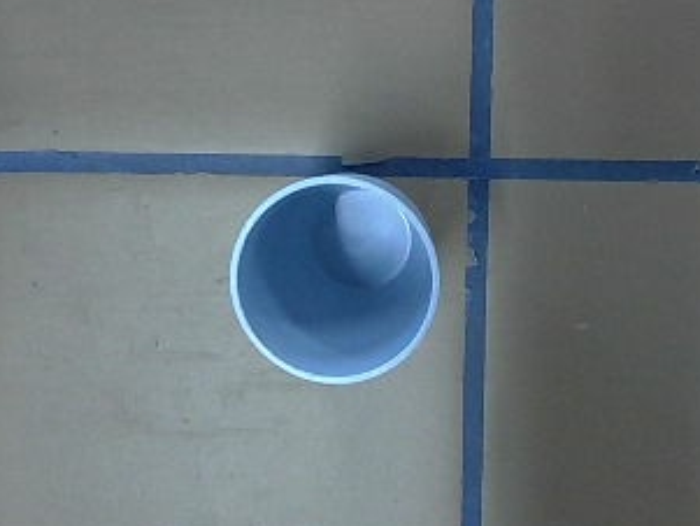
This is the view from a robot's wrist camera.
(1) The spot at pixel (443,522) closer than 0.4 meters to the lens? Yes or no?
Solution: no
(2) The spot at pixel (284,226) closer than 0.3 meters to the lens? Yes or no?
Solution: no
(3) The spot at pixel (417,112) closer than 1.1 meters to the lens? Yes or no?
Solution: yes
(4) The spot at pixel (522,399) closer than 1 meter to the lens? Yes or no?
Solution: yes
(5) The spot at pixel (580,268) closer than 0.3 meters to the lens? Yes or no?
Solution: no
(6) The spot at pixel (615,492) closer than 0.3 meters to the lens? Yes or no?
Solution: no
